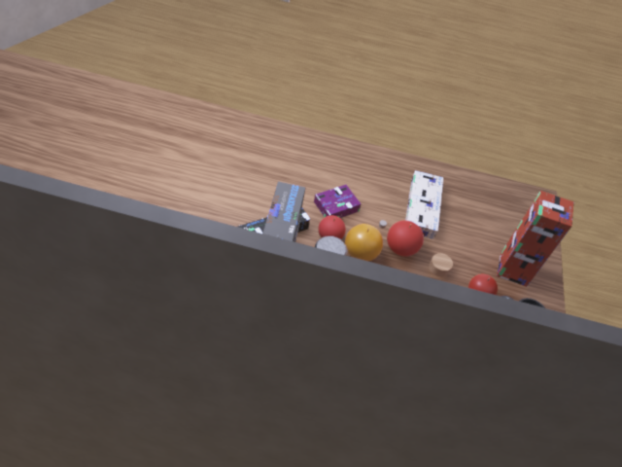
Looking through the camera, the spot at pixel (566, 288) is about eight feet away.
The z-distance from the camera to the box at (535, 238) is four feet.
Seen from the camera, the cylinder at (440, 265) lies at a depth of four feet.
